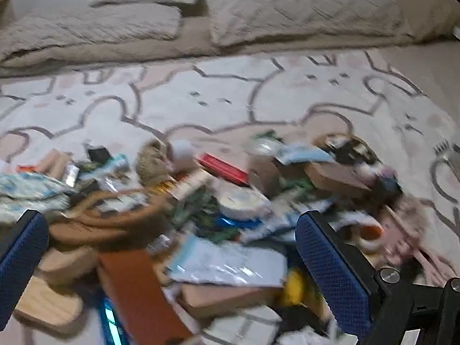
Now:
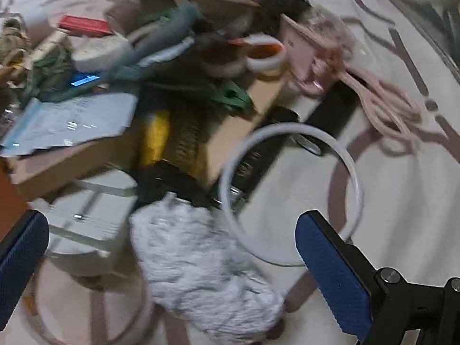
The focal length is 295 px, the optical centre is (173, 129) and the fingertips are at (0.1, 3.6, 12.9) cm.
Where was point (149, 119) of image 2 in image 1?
[290, 273]
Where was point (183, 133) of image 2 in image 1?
[311, 285]
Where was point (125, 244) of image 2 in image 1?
out of view
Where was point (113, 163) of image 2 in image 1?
[264, 302]
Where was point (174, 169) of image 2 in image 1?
[308, 311]
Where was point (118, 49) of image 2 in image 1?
[262, 207]
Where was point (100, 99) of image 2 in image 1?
[255, 251]
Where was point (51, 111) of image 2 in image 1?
[215, 252]
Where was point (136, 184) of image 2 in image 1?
[280, 318]
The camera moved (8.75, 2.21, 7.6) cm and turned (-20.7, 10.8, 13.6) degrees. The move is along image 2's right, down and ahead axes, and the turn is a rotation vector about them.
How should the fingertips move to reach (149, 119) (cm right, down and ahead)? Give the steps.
Same point in image 1: (290, 273)
Lens distortion: too large to triangulate
Depth by eye ≈ 18.9 cm
Right of the camera = (x − centre x) × depth / focal length = (149 − 173) × 18.9 / 295 = -1.5 cm
Down from the camera = (y − centre y) × depth / focal length = (119 − 129) × 18.9 / 295 = -0.6 cm
Offset = (right, down, depth) − fingertips = (-1.5, -0.6, 18.9) − (0.1, 3.6, 12.9) = (-1.6, -4.2, 6.0) cm
Would closing now pinch that exact spot? no
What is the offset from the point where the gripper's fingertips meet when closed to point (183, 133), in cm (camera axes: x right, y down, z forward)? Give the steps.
Same point in image 1: (311, 285)
Lens distortion: too large to triangulate
Depth by eye ≈ 18.1 cm
Right of the camera = (x − centre x) × depth / focal length = (183 − 173) × 18.1 / 295 = 0.6 cm
Down from the camera = (y − centre y) × depth / focal length = (133 − 129) × 18.1 / 295 = 0.2 cm
Offset = (right, down, depth) − fingertips = (0.6, 0.2, 18.1) − (0.1, 3.6, 12.9) = (0.5, -3.4, 5.2) cm
Would closing now pinch that exact spot? no
